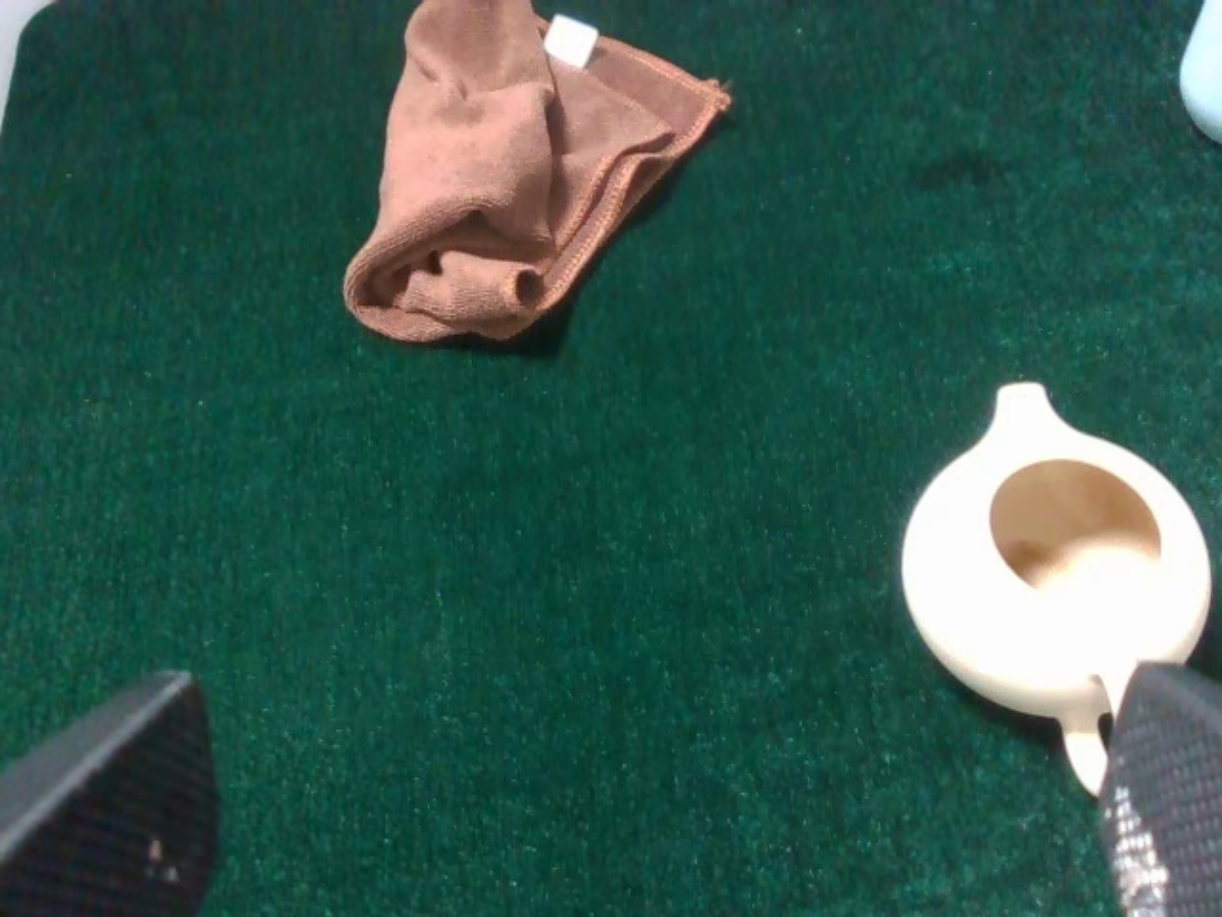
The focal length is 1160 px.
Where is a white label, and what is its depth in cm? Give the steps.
Position in the image: (569, 39)
Opposite edges: (549, 32), (593, 50)
Size in the image = sqrt((593 - 549)**2 + (50 - 32)**2) = 48 px
True size ~ 2.2 cm
Depth = focal length * true size / size in the image = 1160 * 2.2 / 48 = 53.2 cm
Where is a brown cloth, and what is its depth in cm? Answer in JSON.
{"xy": [524, 153], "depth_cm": 45.1}
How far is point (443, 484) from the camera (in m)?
0.423
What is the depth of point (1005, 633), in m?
0.330
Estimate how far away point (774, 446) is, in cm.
42.2
